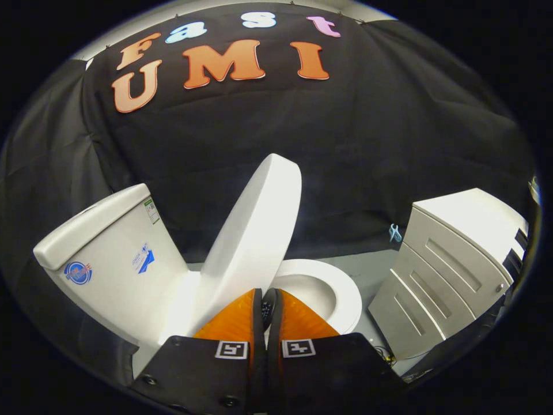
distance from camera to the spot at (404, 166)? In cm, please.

103.8 centimeters

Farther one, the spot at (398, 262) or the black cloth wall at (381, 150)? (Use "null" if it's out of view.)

the black cloth wall at (381, 150)

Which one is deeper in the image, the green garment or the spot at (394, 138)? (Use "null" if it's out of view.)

null

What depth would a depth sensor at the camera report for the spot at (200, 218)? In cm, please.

114.2 centimeters

